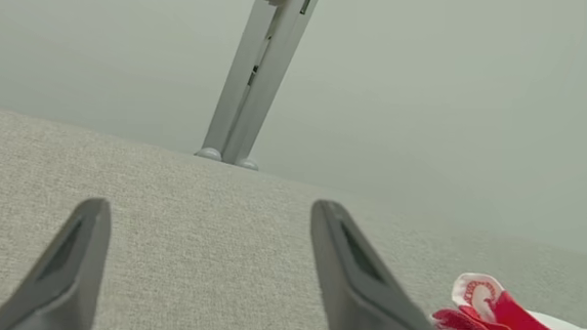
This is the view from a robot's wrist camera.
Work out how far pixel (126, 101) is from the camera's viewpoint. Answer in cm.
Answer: 67.3 cm.
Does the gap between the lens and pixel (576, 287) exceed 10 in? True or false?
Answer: True.
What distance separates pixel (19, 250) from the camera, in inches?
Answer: 9.3 in.
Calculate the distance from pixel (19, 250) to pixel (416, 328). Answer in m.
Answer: 0.225 m.
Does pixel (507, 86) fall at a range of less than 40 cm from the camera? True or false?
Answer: False.
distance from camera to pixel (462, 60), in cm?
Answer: 79.1 cm.
